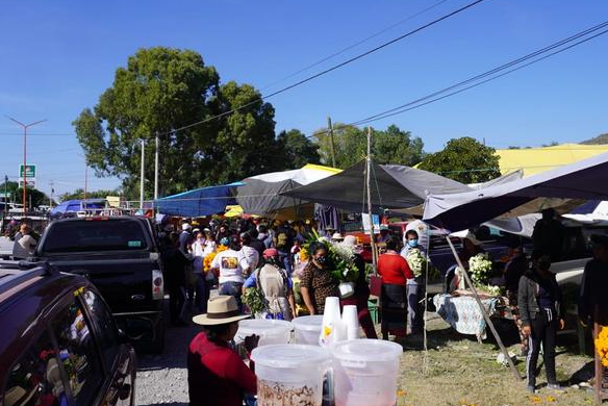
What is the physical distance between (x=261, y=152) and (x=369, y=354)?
38.3 metres

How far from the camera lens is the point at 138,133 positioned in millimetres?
38760

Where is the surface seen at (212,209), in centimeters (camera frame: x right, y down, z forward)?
(-380, 27, 2508)

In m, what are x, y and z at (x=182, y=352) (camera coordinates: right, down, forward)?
(-1.81, 2.23, 9.09)

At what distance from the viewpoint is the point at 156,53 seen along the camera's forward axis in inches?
1498

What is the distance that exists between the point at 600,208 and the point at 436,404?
976cm

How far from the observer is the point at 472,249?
10520 mm

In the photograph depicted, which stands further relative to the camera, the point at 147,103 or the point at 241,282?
the point at 147,103

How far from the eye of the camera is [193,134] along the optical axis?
3897 cm

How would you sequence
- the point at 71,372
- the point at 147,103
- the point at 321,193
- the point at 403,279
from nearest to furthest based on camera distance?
1. the point at 71,372
2. the point at 403,279
3. the point at 321,193
4. the point at 147,103

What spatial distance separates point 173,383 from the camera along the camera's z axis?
24.5 feet

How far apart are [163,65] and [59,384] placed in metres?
37.4

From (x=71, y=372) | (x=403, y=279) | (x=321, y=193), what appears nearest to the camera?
(x=71, y=372)

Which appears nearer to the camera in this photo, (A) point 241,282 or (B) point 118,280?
(B) point 118,280

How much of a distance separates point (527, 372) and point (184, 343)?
531 centimetres

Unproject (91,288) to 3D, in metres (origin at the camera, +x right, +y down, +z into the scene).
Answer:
(-1.43, 0.57, 4.08)

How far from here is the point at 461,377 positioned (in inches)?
299

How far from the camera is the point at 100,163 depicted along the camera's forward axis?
136 feet

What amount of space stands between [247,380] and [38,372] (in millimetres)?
1569

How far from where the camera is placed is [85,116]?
41276 millimetres

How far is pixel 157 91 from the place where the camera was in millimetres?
37253

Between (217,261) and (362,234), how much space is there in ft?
21.9

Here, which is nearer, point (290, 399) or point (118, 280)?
point (290, 399)
